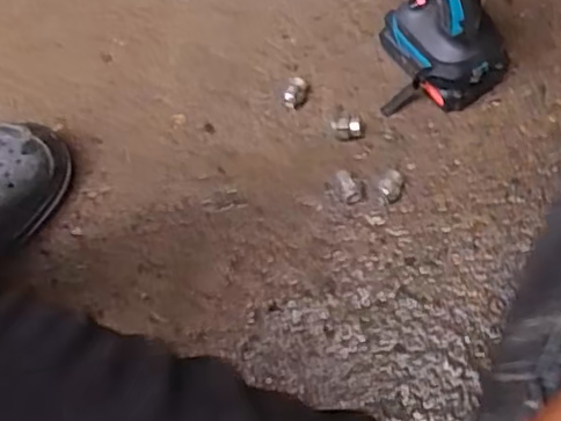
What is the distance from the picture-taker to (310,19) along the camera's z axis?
2.393 ft

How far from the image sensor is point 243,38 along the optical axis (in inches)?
28.90

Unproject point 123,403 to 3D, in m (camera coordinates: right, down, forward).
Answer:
(-0.045, 0.056, 0.219)

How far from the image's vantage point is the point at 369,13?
0.718m

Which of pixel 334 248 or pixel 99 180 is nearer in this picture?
pixel 334 248

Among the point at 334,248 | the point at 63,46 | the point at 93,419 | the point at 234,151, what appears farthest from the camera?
the point at 63,46

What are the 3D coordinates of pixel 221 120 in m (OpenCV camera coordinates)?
(-0.054, -0.088, 0.700)

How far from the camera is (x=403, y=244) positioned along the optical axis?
605mm

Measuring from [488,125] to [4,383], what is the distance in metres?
0.506

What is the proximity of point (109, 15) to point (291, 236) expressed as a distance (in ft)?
1.063

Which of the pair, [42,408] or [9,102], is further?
[9,102]

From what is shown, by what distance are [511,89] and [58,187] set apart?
42.5 centimetres

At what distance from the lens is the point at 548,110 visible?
24.59 inches

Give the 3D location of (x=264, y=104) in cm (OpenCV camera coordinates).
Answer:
(-1.4, -10.3, 69.5)

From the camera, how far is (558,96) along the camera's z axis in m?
0.627

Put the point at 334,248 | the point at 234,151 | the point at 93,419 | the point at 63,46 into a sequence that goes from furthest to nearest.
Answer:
the point at 63,46, the point at 234,151, the point at 334,248, the point at 93,419

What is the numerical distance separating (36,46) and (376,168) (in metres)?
0.378

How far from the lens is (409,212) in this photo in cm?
61.6

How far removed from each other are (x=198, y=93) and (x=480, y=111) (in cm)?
27.6

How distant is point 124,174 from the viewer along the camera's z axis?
692 millimetres

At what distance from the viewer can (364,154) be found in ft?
2.134

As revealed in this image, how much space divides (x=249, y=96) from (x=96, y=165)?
15.6 centimetres
